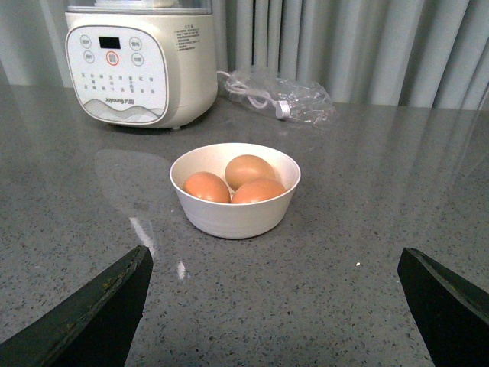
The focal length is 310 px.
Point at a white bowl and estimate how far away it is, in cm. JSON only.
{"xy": [226, 221], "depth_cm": 24.6}
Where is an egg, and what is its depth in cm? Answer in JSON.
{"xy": [208, 186], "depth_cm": 26.6}
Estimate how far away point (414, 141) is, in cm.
48.4
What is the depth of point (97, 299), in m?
0.072
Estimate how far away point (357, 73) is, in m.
0.662
